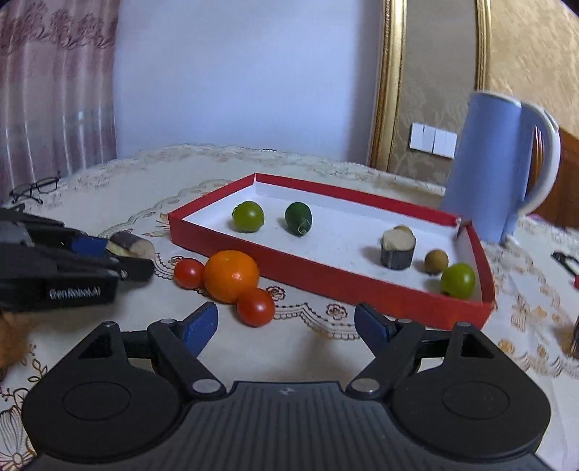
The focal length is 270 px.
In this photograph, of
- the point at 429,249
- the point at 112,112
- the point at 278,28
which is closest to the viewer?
the point at 429,249

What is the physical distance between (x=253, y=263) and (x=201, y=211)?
0.452 ft

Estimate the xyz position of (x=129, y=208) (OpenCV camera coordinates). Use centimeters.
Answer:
(-23.4, -4.9, 35.0)

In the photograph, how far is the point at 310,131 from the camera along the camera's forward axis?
0.962 meters

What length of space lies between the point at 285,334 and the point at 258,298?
0.104 ft

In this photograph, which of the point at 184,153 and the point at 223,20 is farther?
the point at 223,20

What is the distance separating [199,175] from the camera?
50.1 cm

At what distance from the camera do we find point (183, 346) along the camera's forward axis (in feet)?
0.240

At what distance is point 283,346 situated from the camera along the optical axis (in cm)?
17.3

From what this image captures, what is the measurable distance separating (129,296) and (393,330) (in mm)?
203

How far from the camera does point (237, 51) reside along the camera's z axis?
859 mm

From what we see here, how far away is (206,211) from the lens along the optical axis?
31.8 centimetres

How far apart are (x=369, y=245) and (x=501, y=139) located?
0.269 m

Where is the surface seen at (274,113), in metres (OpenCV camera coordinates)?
(-0.051, -0.492, 0.955)

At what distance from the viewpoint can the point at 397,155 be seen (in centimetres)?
84.5

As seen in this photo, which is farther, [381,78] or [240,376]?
[381,78]

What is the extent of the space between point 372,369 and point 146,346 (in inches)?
2.91

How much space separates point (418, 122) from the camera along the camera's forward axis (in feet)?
2.543

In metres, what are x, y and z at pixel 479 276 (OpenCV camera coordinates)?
(0.190, 0.034, 0.217)

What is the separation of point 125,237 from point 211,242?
0.081 m

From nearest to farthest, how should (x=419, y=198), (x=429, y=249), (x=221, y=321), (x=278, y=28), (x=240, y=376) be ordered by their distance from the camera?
(x=240, y=376), (x=221, y=321), (x=429, y=249), (x=419, y=198), (x=278, y=28)

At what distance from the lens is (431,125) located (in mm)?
766

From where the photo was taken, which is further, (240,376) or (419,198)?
(419,198)
